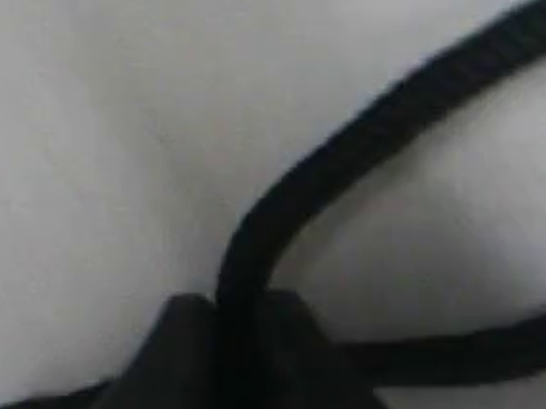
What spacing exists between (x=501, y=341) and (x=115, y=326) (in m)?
0.054

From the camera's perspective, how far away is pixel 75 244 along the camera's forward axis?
139 mm

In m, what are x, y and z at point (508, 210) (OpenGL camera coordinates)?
(0.032, -0.001, -0.130)

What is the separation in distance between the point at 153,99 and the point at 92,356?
39 millimetres

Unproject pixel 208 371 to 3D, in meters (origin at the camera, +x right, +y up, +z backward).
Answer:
(-0.007, -0.017, -0.097)

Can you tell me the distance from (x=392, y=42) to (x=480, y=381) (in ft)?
0.153

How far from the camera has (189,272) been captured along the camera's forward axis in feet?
0.449

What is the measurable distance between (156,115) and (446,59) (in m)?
0.043

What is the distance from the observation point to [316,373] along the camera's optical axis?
9.6cm

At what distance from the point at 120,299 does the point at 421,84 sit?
5.4 cm

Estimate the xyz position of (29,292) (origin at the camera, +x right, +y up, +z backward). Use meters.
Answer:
(-0.037, -0.013, -0.141)

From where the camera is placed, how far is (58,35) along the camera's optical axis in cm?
13.9

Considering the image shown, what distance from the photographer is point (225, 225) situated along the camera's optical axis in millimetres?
136

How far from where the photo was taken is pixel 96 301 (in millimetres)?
139

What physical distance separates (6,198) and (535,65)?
0.079 metres

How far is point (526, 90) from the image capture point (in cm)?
12.9

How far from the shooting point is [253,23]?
5.28 inches

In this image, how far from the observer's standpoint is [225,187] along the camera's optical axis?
13.6 cm
